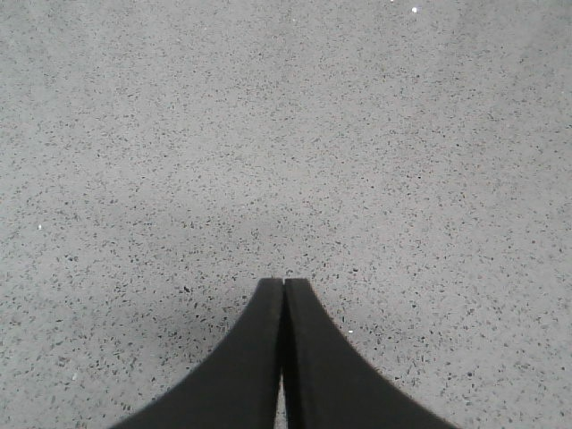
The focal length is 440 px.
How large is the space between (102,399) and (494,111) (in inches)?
15.19

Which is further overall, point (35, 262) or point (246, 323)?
point (35, 262)

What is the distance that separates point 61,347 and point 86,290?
3.8 centimetres

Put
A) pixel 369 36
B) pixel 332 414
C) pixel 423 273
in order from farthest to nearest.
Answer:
pixel 369 36
pixel 423 273
pixel 332 414

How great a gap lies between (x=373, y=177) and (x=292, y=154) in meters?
0.07

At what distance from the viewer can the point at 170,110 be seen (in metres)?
0.39

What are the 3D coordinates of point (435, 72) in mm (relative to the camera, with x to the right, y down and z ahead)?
(147, -127, 427)

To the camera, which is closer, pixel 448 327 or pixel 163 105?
pixel 448 327

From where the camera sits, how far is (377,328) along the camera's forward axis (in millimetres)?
290

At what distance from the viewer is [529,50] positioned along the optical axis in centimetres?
45.0

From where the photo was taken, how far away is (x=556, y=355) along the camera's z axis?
0.28 m

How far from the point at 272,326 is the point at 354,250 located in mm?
239

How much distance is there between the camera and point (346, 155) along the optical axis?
37.0 cm

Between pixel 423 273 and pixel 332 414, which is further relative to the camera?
pixel 423 273

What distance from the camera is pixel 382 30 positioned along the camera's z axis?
0.46 metres

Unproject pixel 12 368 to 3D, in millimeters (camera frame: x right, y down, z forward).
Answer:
(-165, 101, 271)

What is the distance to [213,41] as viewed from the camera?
442 millimetres

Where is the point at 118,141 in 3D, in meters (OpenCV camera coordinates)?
(-0.137, -0.052, 0.369)

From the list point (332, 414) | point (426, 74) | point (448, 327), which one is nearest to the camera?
point (332, 414)

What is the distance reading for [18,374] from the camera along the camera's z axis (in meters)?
0.27

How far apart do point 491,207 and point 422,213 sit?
0.06m

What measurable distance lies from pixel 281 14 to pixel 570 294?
0.37m

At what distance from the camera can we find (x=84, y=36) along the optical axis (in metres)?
0.44
